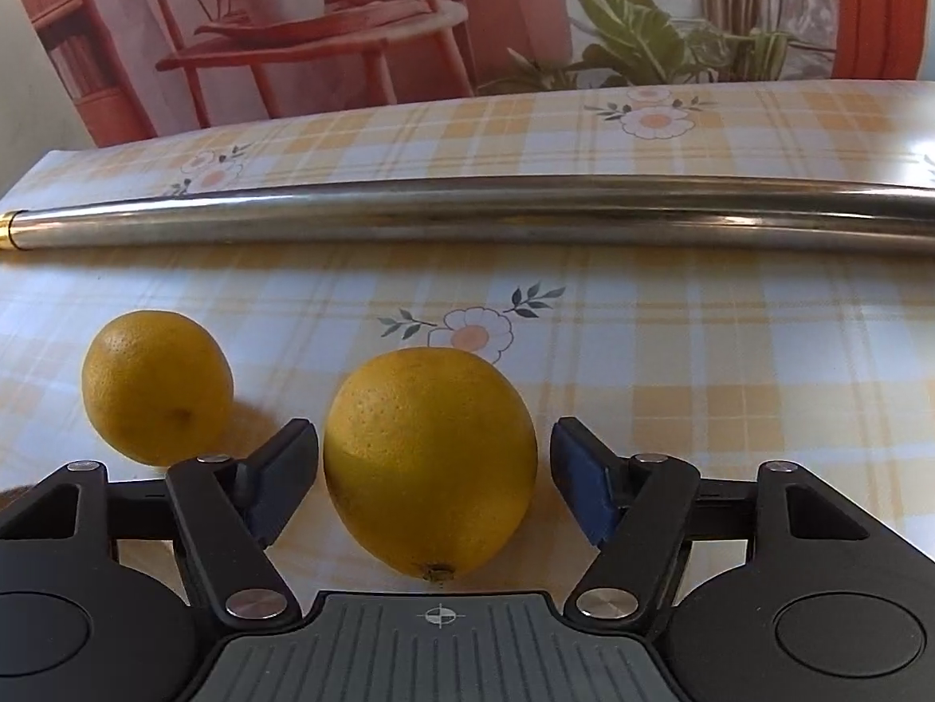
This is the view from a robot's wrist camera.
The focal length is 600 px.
What width must the gripper clear to close on the lemon, in millimeters? Answer in JSON.
Answer:
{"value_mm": 48}
From this vantage point, how far off is the checked desk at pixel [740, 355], in millimeters? Answer in JSON.
Answer:
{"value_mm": 180}
Give me the range from the camera to the lemon. Answer in millimeters. Answer in JSON.
Answer:
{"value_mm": 119}
